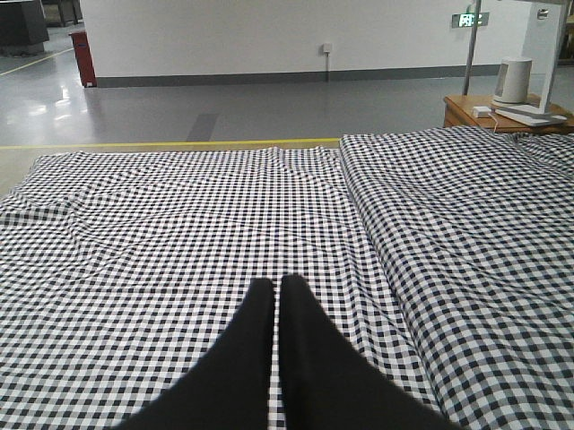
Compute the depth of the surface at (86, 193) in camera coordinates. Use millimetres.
It's 1244 millimetres away.

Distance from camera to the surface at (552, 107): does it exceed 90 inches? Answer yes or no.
no

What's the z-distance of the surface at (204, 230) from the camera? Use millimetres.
It's 1033 millimetres away.

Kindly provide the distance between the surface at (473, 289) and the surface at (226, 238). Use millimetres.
Close to 523 millimetres.

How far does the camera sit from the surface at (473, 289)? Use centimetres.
The surface at (473, 289) sits about 69.1 centimetres away.

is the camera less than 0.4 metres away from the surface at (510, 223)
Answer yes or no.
no

